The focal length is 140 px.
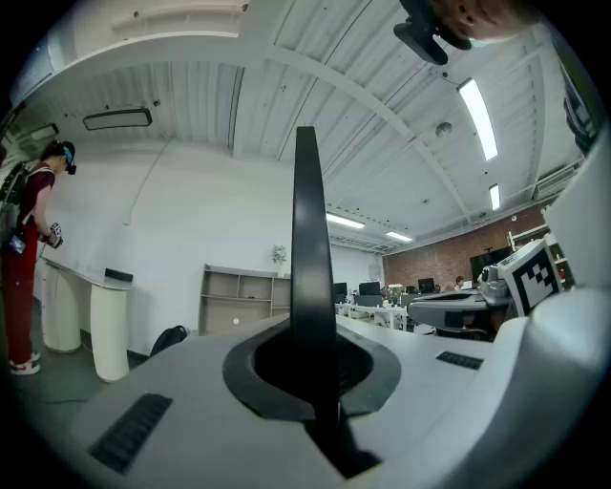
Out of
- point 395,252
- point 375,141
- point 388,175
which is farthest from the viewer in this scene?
point 395,252

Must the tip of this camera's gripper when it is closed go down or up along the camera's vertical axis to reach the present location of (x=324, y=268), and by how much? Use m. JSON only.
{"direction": "up", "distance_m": 0.040}

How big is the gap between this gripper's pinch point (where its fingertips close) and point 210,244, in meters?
1.42

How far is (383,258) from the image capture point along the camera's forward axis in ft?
17.17

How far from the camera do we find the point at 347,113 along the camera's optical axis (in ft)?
4.30

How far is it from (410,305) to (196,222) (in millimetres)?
1617

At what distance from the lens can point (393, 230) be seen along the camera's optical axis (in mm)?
4051

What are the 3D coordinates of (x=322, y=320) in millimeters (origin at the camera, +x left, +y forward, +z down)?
(-8, 69, 40)

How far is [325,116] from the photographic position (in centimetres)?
137.1

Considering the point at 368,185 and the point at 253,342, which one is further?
the point at 368,185

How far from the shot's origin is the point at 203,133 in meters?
1.39

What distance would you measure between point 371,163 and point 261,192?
1765mm

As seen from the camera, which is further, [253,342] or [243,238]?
[243,238]

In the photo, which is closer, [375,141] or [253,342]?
[253,342]

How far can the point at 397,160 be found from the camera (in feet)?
6.19

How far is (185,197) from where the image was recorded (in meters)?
1.21

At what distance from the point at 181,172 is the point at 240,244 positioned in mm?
1156

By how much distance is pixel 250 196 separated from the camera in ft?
5.16

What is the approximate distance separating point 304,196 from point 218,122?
2194 mm

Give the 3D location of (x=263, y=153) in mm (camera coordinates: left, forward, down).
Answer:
(627, 1852, -1324)

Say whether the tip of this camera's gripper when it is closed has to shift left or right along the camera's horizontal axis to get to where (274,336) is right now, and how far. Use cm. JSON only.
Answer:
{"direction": "left", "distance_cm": 2.6}

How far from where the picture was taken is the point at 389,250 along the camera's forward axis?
5162 millimetres

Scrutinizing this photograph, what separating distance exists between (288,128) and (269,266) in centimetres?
169.5

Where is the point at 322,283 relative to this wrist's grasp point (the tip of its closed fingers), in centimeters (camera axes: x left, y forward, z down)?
(-0.1, -3.4, -3.2)

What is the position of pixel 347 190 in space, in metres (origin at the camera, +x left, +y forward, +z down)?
(-0.813, 2.649, -1.044)

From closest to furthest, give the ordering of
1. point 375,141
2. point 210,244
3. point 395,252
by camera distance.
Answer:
point 210,244, point 375,141, point 395,252

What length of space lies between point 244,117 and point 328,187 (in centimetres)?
180.5
